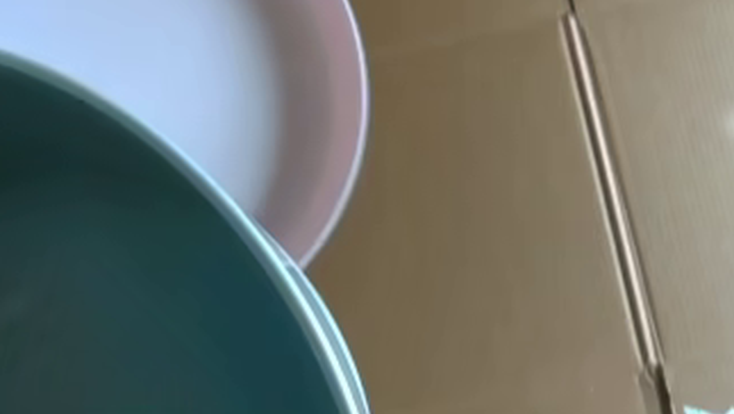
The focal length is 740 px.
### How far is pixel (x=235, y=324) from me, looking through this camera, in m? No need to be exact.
0.12

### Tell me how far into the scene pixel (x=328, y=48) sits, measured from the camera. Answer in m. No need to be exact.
0.28

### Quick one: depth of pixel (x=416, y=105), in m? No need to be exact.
0.78

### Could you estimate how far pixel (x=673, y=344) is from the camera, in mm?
754

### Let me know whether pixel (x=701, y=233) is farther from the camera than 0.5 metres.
Yes

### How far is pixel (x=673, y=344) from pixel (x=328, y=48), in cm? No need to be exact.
61

